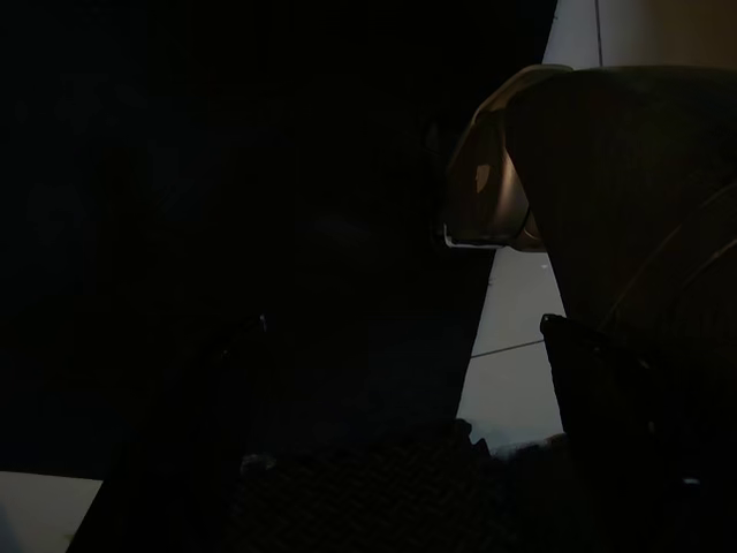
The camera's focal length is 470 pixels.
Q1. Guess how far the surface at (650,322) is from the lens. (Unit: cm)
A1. 9.7 cm

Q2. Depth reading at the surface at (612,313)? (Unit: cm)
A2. 10.6 cm

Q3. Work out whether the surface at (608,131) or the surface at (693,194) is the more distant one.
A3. the surface at (608,131)

